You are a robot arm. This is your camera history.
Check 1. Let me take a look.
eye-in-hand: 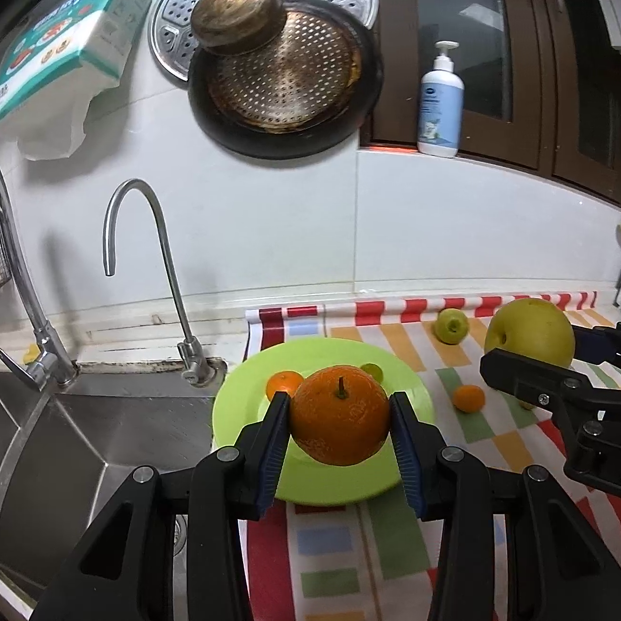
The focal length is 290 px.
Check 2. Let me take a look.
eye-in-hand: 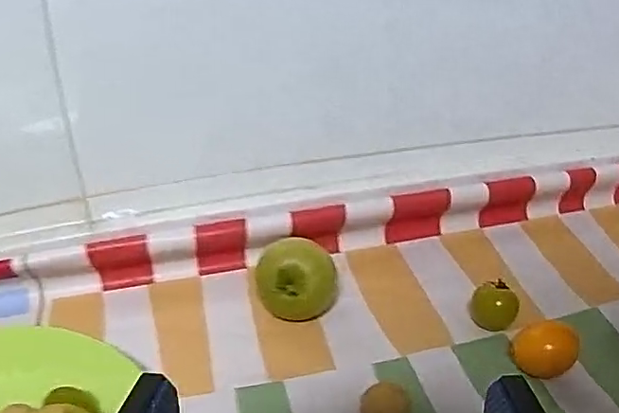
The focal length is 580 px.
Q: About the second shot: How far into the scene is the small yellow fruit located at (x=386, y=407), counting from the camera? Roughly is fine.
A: I'd estimate 0.27 meters.
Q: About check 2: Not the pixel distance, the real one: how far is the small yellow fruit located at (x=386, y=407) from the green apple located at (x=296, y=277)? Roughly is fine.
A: Around 0.10 meters, point to point.
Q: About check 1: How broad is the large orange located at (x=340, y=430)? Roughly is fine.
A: roughly 0.04 meters
